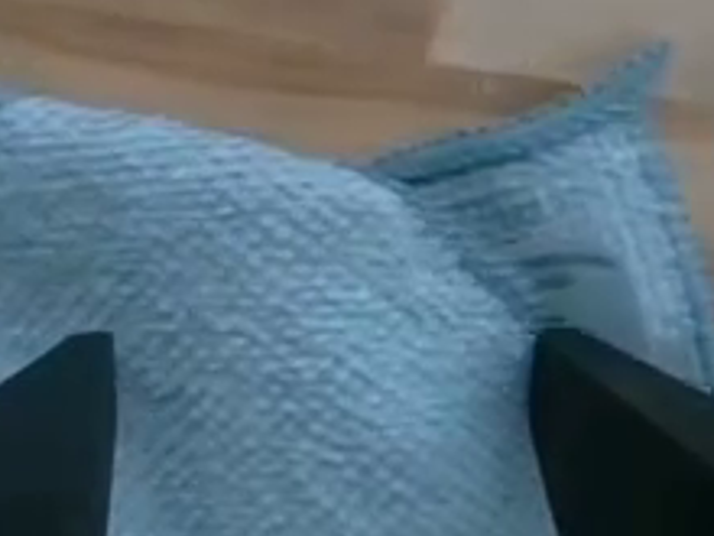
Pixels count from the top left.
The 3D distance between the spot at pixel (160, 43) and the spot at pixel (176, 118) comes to 0.3 inches.
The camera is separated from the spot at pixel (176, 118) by 4.5 inches.
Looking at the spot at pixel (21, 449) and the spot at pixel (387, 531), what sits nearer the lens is the spot at pixel (21, 449).
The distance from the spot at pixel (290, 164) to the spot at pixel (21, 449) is 2.0 inches.
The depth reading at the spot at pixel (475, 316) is 4.8 inches.
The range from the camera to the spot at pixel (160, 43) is 4.3 inches.
